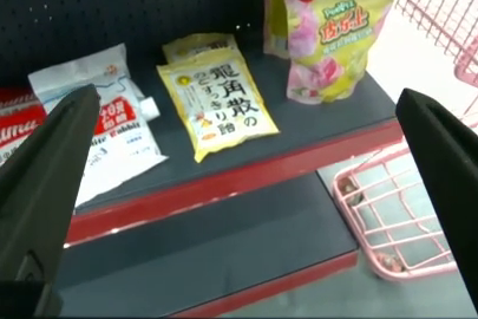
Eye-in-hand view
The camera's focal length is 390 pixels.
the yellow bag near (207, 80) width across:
0.130 metres
